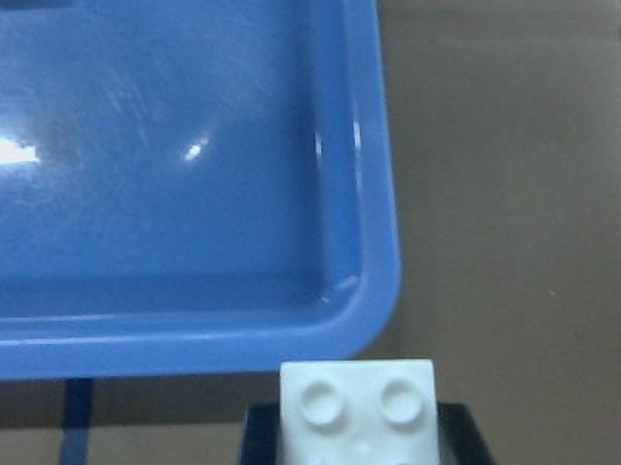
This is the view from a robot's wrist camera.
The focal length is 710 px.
Input: quick q: the spot at pixel <431, 296> under 0.38 m from the cam?
Output: yes
Input: Distance, the spot at pixel <431, 296> to the spot at pixel <85, 109>? Tell me briefly.
Output: Roughly 0.166 m in a straight line.
Input: At what distance from the camera does the spot at pixel <609, 425> appear? Answer in a sentence.
Output: It's 0.271 m away.
Input: Depth to the spot at pixel <85, 109>, please. Tell me briefly.
Output: Maybe 0.303 m.
Input: Looking at this photo, what's the depth of the spot at pixel <0, 46>? Answer in a sentence.
Output: It's roughly 0.311 m from the lens.
Input: Which object lies further away from the lens, the spot at pixel <561, 26> or the spot at pixel <66, 415>? Answer in a sentence.
Output: The more distant is the spot at pixel <561, 26>.
Input: I'd like to know the distance between the spot at pixel <0, 46> and the spot at pixel <66, 415>. Tell me briefly.
Output: Around 0.164 m.
